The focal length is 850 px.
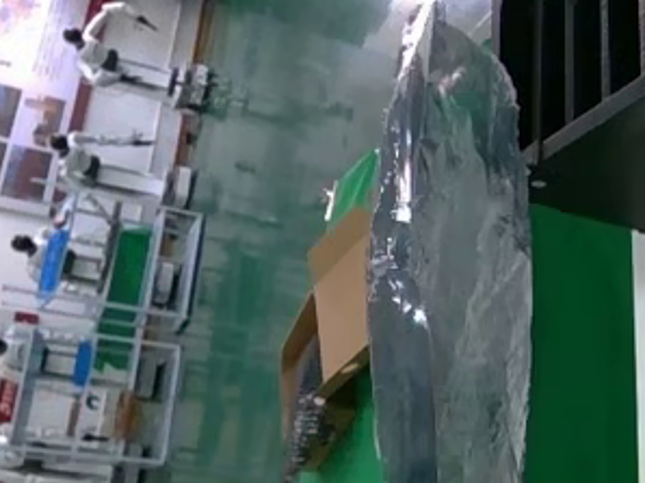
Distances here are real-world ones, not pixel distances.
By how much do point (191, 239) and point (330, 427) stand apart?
5724 millimetres

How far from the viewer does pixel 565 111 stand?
57.5 centimetres

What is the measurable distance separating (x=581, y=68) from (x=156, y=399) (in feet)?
20.712

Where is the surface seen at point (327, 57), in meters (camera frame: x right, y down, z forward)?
(0.034, -0.976, 4.523)

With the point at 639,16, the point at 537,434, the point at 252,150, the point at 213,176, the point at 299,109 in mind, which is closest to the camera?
the point at 639,16

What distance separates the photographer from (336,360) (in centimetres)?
116.5

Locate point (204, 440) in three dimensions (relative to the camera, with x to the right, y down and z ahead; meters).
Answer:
(-0.738, 1.259, 5.434)

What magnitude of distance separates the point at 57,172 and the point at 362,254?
20.355 feet

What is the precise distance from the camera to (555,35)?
2.028 ft

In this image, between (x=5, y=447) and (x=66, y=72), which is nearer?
(x=5, y=447)

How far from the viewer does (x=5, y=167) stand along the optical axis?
7.464 metres

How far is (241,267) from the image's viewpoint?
17.856 ft

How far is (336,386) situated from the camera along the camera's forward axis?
1.172m

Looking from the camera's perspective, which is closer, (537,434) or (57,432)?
(537,434)

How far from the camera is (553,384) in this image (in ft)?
2.985

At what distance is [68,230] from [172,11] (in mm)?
2957

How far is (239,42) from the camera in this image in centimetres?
706.6

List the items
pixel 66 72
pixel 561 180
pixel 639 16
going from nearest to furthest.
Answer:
pixel 639 16
pixel 561 180
pixel 66 72

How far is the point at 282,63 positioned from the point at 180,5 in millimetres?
3183

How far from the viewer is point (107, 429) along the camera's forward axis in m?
6.572

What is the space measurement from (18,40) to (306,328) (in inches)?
281.12

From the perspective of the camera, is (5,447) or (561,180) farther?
(5,447)

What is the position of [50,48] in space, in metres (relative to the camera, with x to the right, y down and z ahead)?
(-2.421, -1.726, 7.778)
